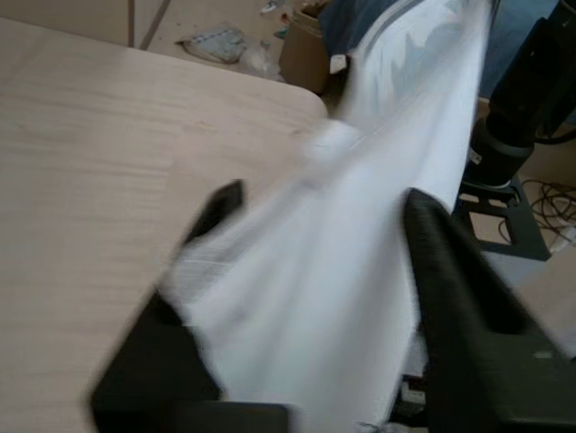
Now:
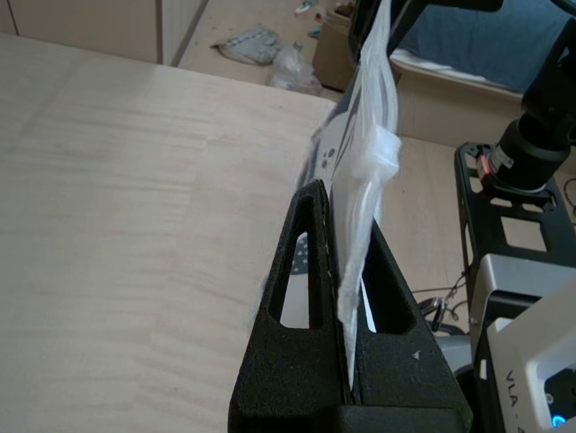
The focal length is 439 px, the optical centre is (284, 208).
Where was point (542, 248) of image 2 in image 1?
[507, 242]
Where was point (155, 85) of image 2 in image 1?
[126, 67]
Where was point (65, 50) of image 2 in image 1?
[27, 28]
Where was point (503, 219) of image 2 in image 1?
[471, 213]
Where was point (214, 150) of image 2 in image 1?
[190, 135]
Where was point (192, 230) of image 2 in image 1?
[170, 217]
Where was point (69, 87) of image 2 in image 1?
[33, 66]
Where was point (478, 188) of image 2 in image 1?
hidden
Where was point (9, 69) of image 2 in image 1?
out of view
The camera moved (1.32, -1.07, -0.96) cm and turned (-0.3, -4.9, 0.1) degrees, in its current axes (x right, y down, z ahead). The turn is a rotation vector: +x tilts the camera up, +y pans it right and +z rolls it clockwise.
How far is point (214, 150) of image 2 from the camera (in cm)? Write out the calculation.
Same point in image 1: (190, 135)
Lens distortion: small
Without the rotation = (190, 135) rotated by (0.3, 4.9, -0.1) degrees = (228, 134)
Parallax in y = 134 - 150 = -16 px
Pixels from centre = 134 - 208 = -74 px
Depth = (focal length * move down - pixels from centre * move ahead) / parallax = (439 * (-1.07) - (-74) * (-0.96)) / (-16) = (-469.73 - 71.04) / (-16) = -540.77 / (-16) = 33.8 cm
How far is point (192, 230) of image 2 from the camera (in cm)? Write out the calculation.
Same point in image 1: (170, 217)
Lens distortion: small
Without the rotation = (170, 217) rotated by (0.3, 4.9, -0.1) degrees = (209, 215)
Parallax in x = 209 - 192 = 17 px
Pixels from centre = 209 - 284 = -75 px
Depth = (focal length * move right - pixels from centre * move ahead) / parallax = (439 * 1.32 - (-75) * (-0.96)) / 17 = (579.48 - 72) / 17 = 507.48 / 17 = 29.9 cm
